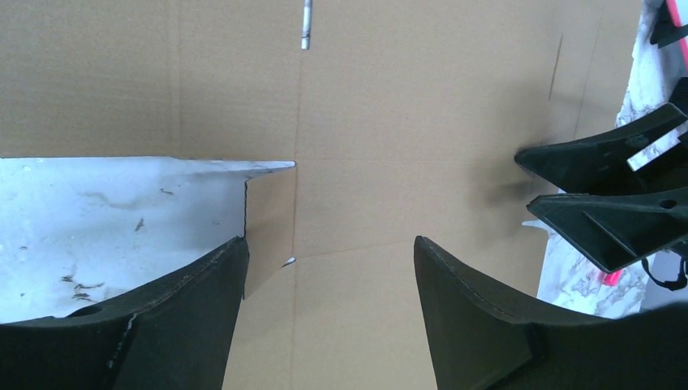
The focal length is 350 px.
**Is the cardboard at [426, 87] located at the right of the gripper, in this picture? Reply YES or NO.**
YES

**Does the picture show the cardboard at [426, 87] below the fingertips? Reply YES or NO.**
NO.

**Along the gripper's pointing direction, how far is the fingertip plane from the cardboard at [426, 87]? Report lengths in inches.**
Something like 5.2 in.

